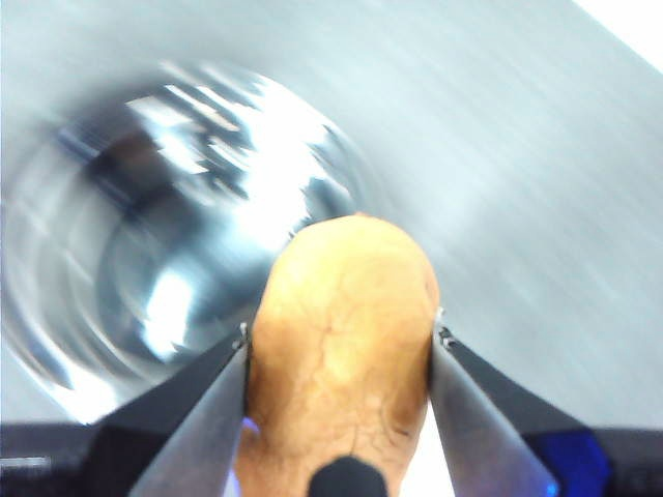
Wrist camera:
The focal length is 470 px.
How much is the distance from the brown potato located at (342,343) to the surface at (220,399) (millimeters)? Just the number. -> 30
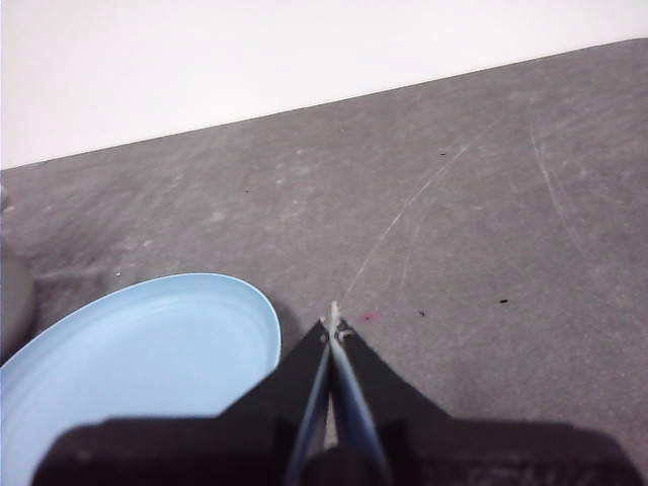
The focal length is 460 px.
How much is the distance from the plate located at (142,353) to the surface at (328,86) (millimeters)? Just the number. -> 538
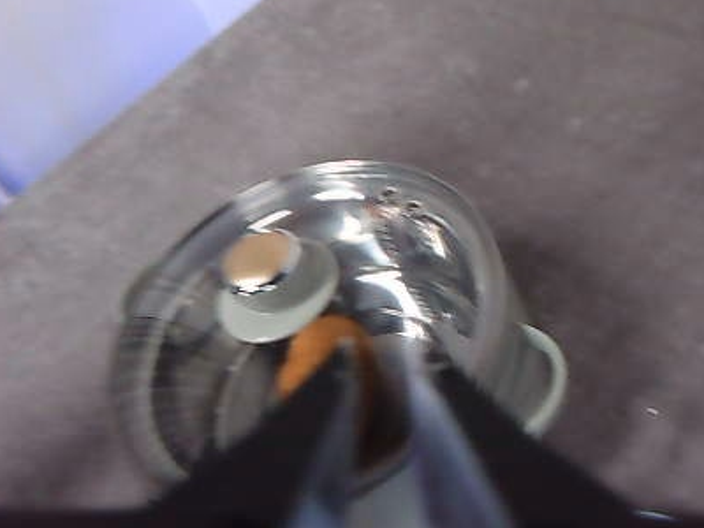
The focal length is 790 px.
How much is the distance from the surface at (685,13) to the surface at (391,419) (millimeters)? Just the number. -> 471
